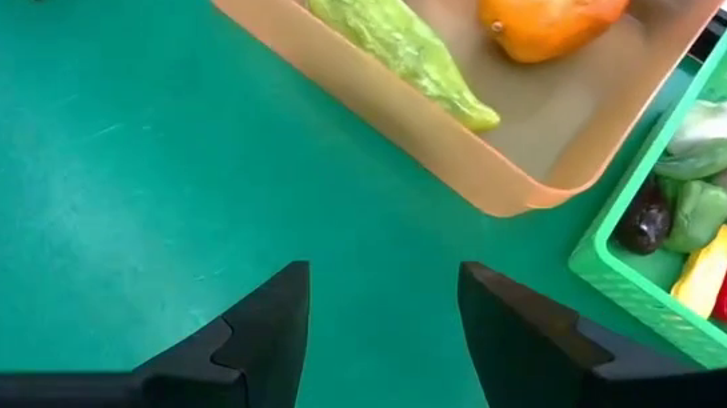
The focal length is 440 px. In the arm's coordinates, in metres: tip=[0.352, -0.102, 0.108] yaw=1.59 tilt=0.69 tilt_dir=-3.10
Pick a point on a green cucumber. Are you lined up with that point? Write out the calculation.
Green cucumber: at (399, 43)
Going straight down, the gripper lands at: (379, 322)
Gap right in the image: about 0.009 m
Gap up in the image: about 0.128 m
Image right, in the arm's axes = (cos(yaw), sin(yaw)) = (cos(1.59), sin(1.59)) = (-0.019, 1.000)
Image up, in the arm's axes = (-sin(yaw), cos(yaw)) = (-1.000, -0.019)
Move = gap right * image right + gap up * image up = 0.009 * (-0.019, 1.000) + 0.128 * (-1.000, -0.019) = (-0.128, 0.007) m
New position = tip + move = (0.352, -0.102) + (-0.128, 0.007) = (0.224, -0.095) m
Length of the move = sqrt((-0.128)^2 + 0.007^2) = 0.128 m
Lined up (within 0.02 m)? 0.128 >= 0.02, so no
